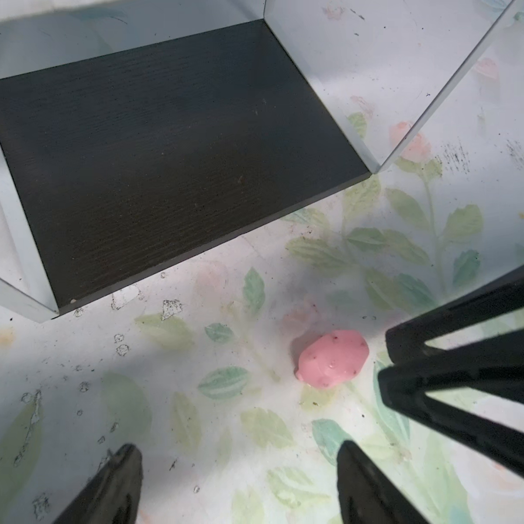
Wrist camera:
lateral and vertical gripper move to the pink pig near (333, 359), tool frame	right: 6 centimeters, down: 4 centimeters
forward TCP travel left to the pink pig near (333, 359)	9 centimeters
